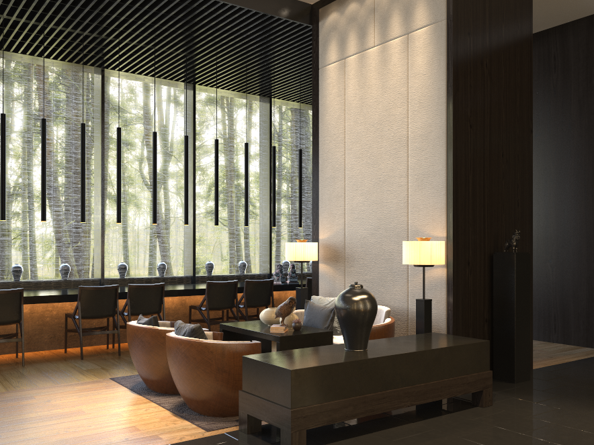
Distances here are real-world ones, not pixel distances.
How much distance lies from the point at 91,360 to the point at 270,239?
180 inches

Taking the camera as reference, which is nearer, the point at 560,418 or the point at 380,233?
the point at 560,418

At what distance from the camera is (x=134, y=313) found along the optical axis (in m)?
7.13

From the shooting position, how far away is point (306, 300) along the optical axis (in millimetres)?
6289

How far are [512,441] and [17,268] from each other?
6943 millimetres

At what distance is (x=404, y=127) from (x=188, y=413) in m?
3.41

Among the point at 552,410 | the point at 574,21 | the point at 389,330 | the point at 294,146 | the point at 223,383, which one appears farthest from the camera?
the point at 294,146

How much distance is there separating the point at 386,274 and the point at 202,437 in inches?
113

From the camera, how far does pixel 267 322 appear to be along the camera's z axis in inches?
218

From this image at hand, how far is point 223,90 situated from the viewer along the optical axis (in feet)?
33.4

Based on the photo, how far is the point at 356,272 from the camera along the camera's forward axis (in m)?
6.50

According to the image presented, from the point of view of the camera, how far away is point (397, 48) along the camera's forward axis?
6.10m

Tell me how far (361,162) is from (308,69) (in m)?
3.11

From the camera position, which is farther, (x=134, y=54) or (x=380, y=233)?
(x=134, y=54)

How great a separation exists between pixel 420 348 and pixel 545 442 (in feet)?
3.32

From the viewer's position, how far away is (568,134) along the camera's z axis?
7.76m

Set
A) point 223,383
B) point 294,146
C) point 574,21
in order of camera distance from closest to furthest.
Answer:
point 223,383
point 574,21
point 294,146

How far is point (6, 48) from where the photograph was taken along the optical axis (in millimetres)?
8170

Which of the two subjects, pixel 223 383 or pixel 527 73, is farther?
pixel 527 73

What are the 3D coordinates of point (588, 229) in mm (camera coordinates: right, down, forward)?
(3668, 95, 7485)

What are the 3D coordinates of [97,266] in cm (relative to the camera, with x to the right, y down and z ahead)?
(-301, 67, 895)

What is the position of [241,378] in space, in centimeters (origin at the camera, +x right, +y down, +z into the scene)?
(-40, 114, 430)

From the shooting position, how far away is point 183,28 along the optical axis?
7.34m
